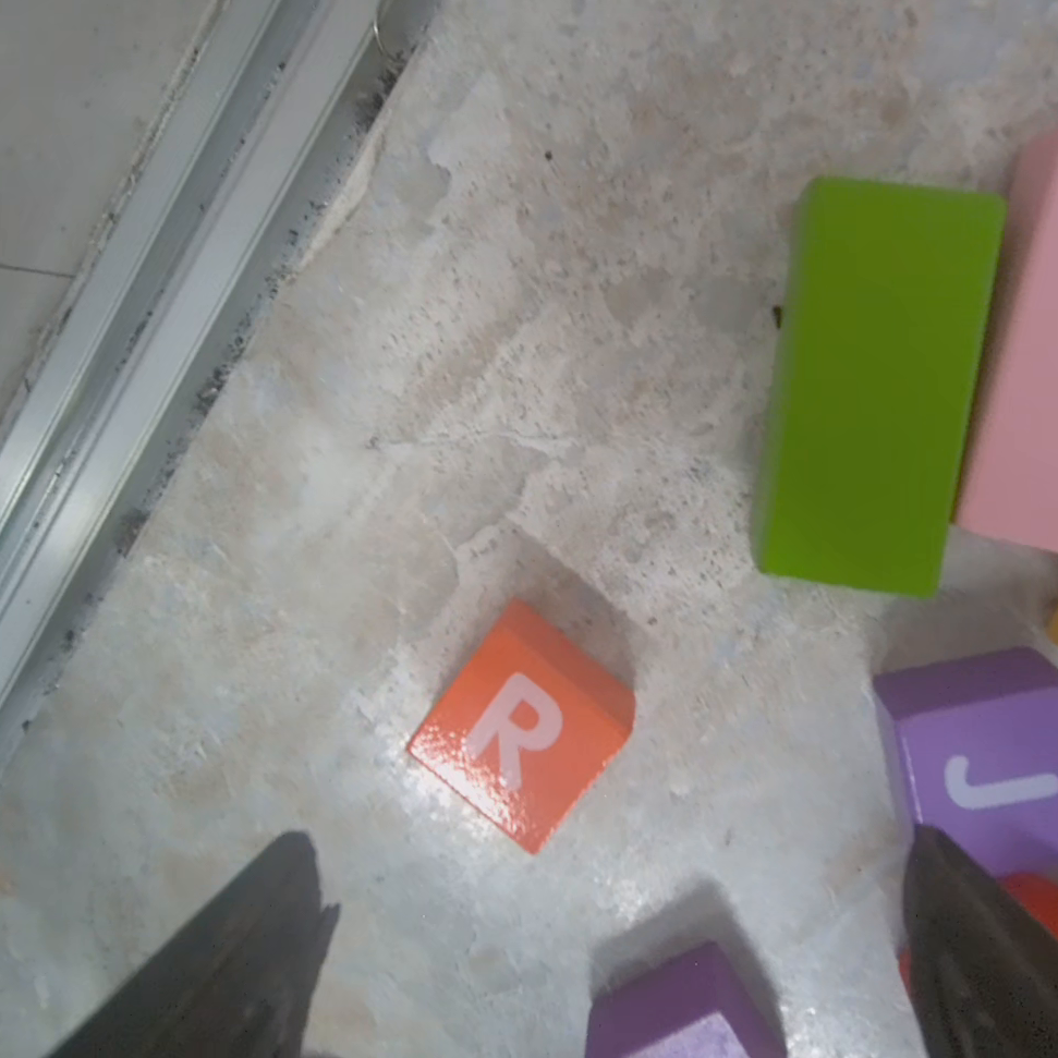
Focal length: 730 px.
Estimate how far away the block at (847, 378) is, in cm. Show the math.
Actual size ≈ 3.0 cm
Edges: (776, 367), (971, 399)
Size in pixels = √((971 - 776)² + (399 - 367)²) = 198 px
Depth = focal length · actual size / size in pixels = 730 · 3.0 / 198 = 11.1 cm
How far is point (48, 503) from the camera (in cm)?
15.9
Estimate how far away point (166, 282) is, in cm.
14.7
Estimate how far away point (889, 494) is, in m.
0.116
